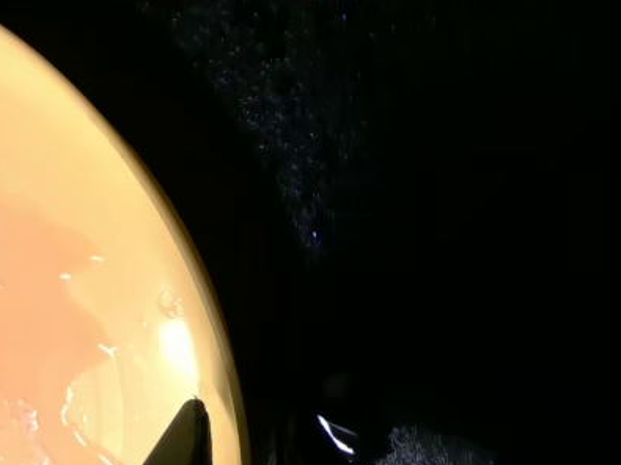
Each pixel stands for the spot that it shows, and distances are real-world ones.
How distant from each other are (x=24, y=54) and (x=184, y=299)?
59mm

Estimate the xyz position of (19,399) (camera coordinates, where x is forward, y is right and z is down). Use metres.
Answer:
(0.114, -0.071, 0.041)

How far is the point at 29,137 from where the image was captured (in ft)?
0.334

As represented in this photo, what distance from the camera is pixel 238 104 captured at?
0.097 metres

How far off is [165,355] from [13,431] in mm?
50

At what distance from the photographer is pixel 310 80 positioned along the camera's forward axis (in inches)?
3.72

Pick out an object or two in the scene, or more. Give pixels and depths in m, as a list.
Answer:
- black tray floor (486, 159): 0.093 m

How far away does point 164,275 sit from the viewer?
4.03 inches

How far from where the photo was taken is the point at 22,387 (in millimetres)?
113

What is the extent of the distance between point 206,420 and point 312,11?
0.074 meters

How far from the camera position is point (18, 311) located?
110mm

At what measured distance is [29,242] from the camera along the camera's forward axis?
107 millimetres

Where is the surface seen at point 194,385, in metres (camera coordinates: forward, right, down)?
(0.104, -0.025, 0.032)

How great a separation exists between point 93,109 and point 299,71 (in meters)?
0.042

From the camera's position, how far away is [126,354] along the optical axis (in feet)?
0.351
